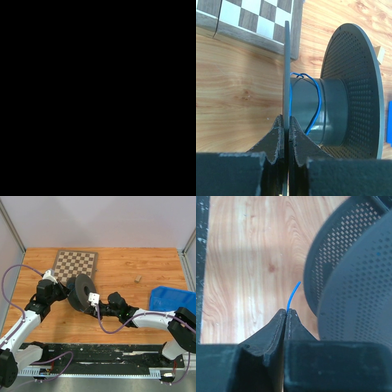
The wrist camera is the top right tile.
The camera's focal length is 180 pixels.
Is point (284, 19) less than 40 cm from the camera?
yes
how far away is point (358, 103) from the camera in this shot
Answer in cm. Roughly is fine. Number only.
16
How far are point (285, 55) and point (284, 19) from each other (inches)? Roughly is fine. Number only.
8
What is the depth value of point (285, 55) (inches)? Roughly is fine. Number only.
5
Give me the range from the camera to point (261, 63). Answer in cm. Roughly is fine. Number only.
31
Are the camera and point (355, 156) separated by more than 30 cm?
no
